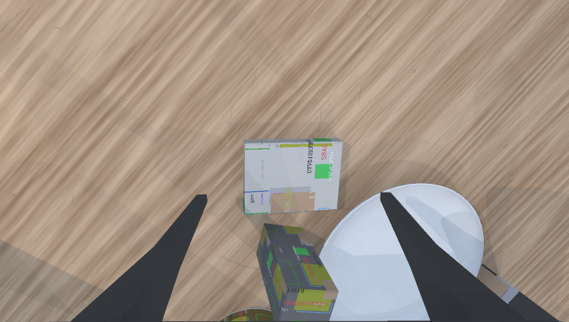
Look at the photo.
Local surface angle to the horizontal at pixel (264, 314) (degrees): 90
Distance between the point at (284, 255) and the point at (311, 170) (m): 0.054
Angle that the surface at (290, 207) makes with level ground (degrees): 0
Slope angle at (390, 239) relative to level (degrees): 0
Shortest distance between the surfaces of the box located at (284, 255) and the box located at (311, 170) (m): 0.011
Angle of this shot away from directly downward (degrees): 22
